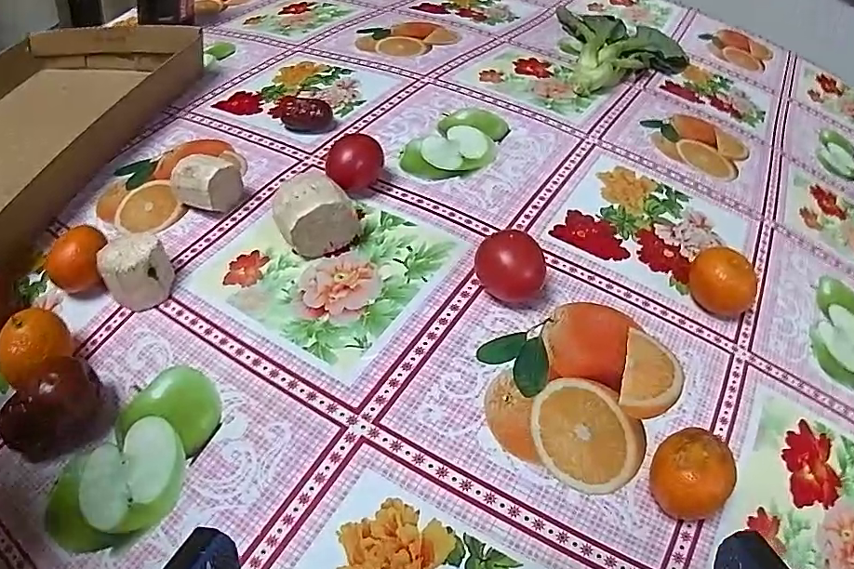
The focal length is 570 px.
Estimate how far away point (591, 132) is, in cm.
32.8
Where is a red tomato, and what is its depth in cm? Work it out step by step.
Position in the image: (507, 259)
Opposite edges: (510, 230), (510, 302)
Size in the image = 302 - 230 = 72 px
True size: about 3.1 cm
Depth = focal length * true size / size in the image = 570 * 3.1 / 72 = 24.5 cm
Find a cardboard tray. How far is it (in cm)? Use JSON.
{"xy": [78, 95], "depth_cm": 33.6}
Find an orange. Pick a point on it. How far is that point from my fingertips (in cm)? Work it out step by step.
Where the fingertips would meet: at (478, 524), depth: about 12.9 cm
Orange: at (585, 435), depth: about 20.9 cm
Ahead = object depth - fingertip depth = 20.9 - 12.9 = 8.0 cm
Right of the fingertips: about 4.0 cm
Down from the fingertips: about -1.1 cm
Straight-line distance = sqrt(ahead^2 + right^2 + down^2) = sqrt(8.0^2 + 4.0^2 + (-1.1)^2) = 9.0 cm
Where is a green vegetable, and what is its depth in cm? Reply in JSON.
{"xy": [610, 53], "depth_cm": 36.8}
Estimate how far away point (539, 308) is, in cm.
24.2
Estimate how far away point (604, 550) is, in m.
0.18
